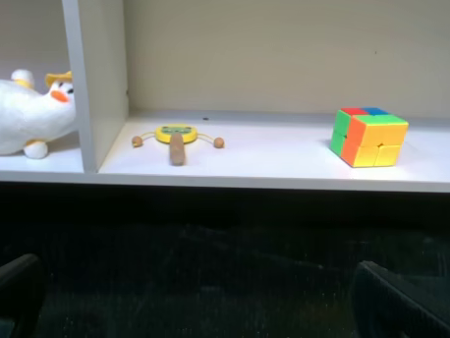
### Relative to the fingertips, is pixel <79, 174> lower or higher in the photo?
Higher

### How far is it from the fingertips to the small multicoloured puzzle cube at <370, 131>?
Approximately 11.3 inches

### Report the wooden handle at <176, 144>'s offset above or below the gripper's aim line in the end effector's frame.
2.8 inches down

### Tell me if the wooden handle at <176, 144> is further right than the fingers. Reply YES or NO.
NO

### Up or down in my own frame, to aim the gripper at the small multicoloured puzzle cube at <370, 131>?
Down

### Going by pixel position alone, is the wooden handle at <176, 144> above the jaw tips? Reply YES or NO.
YES

